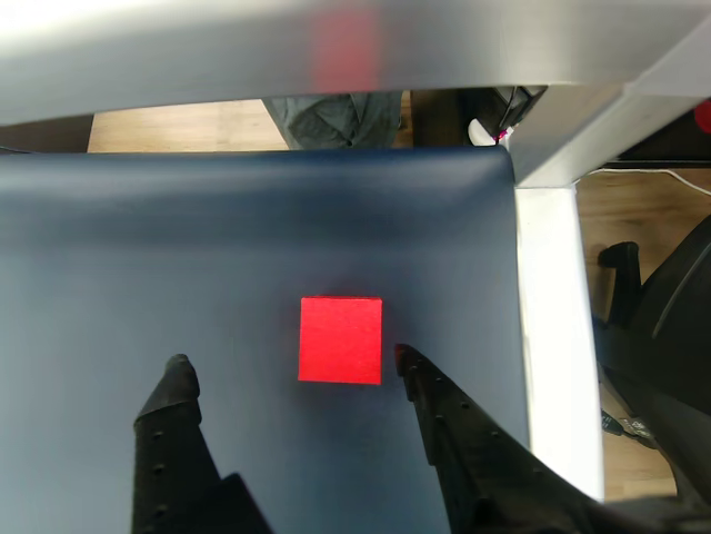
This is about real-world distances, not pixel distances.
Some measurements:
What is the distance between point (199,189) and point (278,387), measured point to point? 140 millimeters
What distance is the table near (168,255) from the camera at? 182 millimeters
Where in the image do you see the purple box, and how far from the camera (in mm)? Not visible
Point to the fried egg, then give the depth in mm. Fried egg not visible
